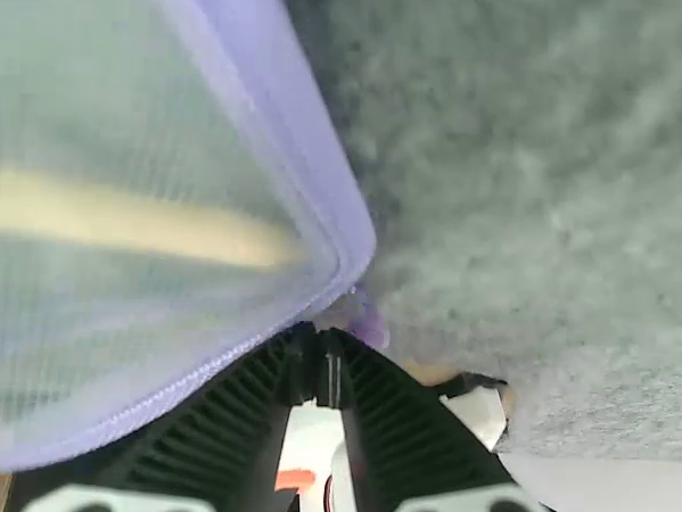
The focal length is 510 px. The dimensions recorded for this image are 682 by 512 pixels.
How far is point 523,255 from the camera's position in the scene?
0.462 ft

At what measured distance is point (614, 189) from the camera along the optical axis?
0.406 ft

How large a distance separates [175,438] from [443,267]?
0.271ft

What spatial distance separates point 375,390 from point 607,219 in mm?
77

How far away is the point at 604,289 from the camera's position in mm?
158

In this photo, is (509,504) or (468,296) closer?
(509,504)

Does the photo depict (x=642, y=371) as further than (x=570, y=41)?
Yes

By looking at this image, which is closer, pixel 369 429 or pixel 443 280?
pixel 369 429

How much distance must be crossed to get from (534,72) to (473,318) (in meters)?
0.09

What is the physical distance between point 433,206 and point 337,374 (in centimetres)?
4.6

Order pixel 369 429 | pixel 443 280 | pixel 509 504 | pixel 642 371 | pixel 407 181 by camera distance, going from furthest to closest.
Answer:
pixel 642 371 → pixel 443 280 → pixel 407 181 → pixel 369 429 → pixel 509 504

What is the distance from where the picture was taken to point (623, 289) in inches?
6.25

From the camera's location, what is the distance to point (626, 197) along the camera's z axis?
126 mm

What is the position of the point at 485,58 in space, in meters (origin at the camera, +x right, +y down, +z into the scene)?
(0.027, -0.037, 0.095)

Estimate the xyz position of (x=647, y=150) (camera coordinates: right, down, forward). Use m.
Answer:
(0.070, -0.024, 0.115)

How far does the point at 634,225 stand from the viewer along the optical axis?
13.5 cm

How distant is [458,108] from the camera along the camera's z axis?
0.10 meters

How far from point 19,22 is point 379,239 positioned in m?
0.08

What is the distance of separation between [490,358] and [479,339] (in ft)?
0.06

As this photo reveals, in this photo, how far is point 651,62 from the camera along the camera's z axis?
0.10 m

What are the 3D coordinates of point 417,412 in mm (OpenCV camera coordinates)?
(15, 30, 98)

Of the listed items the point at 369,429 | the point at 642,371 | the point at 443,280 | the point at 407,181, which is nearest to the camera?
the point at 369,429

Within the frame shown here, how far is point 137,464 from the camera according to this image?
82mm
